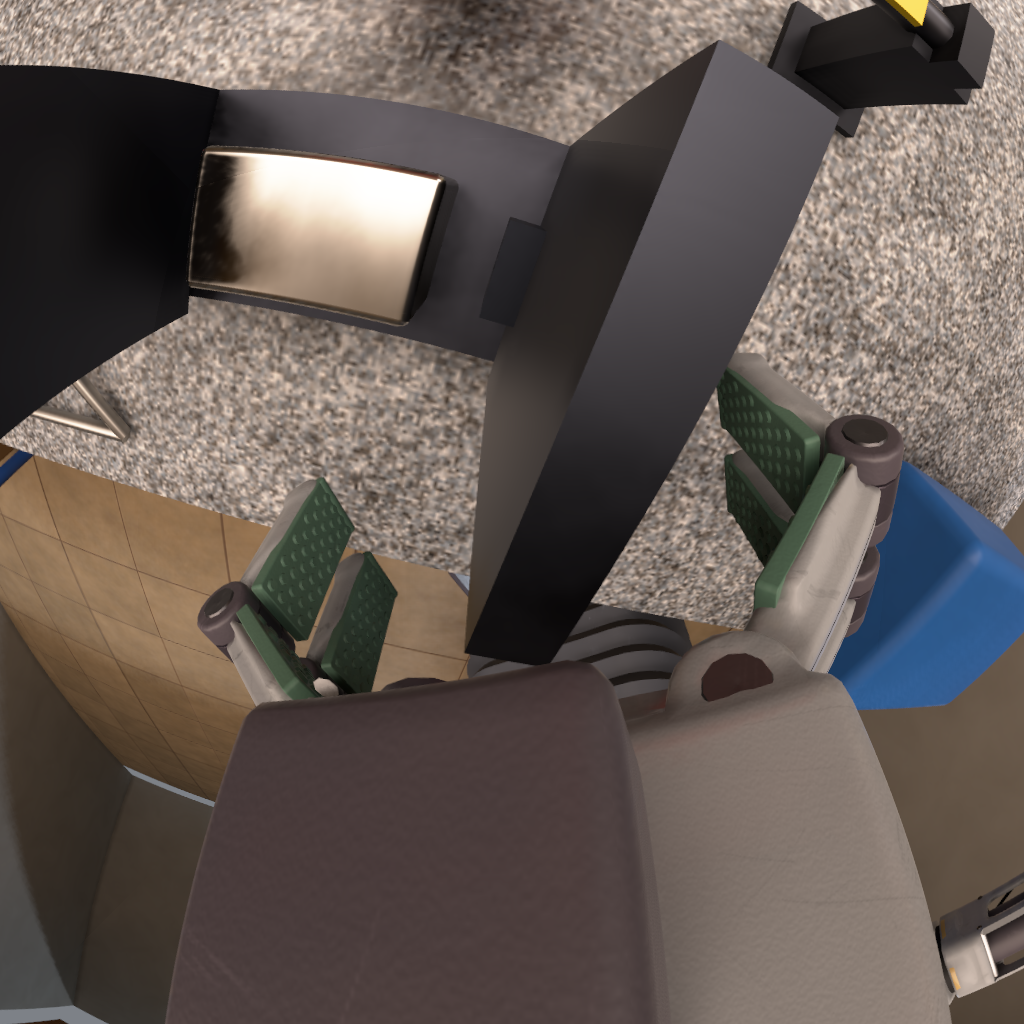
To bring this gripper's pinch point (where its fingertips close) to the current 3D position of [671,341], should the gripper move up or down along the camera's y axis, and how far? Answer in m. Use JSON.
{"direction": "up", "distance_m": 0.018}

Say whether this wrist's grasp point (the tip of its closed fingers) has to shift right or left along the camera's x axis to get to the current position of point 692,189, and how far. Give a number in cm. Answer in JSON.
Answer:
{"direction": "right", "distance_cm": 1.7}

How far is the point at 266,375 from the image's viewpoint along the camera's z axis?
0.834ft

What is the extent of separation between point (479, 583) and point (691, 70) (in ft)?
0.344

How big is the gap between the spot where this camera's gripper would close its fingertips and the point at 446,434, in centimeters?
15.9

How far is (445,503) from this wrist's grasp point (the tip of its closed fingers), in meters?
0.185

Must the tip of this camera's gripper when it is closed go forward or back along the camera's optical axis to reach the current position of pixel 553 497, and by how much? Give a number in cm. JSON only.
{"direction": "back", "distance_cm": 5.8}

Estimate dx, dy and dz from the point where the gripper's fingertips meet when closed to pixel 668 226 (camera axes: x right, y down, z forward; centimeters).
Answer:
(1.4, -3.1, -8.4)

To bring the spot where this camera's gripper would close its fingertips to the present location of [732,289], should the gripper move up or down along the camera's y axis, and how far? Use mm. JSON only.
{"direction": "up", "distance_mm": 25}

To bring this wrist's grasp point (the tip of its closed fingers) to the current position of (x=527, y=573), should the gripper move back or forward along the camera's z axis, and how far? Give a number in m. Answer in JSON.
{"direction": "back", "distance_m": 0.048}

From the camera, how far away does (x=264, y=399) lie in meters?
0.264

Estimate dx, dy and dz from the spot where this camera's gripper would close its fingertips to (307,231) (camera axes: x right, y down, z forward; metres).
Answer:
(-0.080, -0.095, 0.004)

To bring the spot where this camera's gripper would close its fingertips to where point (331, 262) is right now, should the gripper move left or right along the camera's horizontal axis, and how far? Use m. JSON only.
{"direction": "left", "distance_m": 0.072}

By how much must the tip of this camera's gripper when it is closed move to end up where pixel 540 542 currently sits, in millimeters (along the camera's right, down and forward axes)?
(-1, 11, -52)

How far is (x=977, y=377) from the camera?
0.240 meters

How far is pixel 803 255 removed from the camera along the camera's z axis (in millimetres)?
208

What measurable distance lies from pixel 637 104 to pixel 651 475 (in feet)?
0.243

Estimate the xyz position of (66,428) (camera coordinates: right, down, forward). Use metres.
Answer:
(-0.363, -0.068, 0.263)

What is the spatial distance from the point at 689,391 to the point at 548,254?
0.092 meters

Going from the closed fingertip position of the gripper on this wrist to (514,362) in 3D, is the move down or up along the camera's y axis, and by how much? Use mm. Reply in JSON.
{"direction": "up", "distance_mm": 41}
